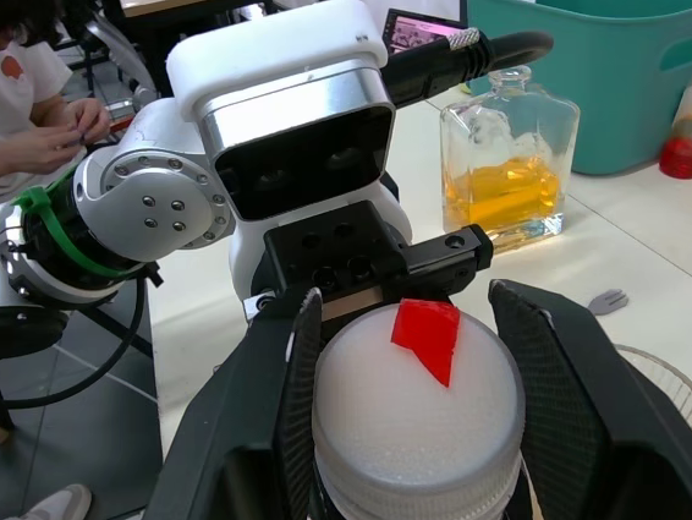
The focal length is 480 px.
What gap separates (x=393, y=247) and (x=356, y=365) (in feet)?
0.18

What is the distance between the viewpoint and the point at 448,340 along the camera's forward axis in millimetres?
86

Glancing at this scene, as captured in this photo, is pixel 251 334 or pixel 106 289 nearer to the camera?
pixel 251 334

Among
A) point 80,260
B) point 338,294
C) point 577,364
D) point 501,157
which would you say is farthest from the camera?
point 501,157

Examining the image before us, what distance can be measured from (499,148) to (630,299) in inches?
5.93

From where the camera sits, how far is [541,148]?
36.3 cm

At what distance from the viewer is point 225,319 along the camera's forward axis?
39.0cm

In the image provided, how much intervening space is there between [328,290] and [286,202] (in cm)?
2.5

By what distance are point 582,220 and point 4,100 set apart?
102.1 cm

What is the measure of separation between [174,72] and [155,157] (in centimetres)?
10.6

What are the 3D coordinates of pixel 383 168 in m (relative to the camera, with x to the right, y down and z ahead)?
(0.010, -0.025, 0.129)

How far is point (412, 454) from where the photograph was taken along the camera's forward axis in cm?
7.4

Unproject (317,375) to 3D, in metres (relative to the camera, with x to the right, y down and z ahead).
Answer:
(-0.005, 0.021, 0.088)

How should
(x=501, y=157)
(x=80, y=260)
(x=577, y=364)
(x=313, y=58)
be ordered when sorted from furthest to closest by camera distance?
(x=501, y=157) → (x=80, y=260) → (x=313, y=58) → (x=577, y=364)

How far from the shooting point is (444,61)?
147 millimetres

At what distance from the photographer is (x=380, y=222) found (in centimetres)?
13.9

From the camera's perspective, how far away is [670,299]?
1.143ft

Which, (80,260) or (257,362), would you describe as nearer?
(257,362)

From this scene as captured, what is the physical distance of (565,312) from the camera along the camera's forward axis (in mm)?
77

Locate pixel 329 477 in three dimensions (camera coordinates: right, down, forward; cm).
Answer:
(-0.3, 3.8, 8.3)

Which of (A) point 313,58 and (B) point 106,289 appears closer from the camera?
(A) point 313,58

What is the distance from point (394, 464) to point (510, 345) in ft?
0.11

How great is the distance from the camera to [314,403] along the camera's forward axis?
8.5cm
